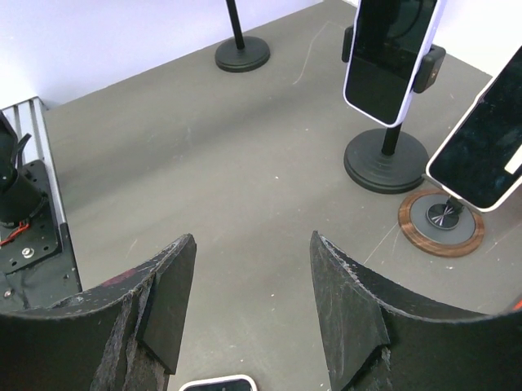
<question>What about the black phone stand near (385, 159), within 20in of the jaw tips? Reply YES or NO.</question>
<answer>YES</answer>
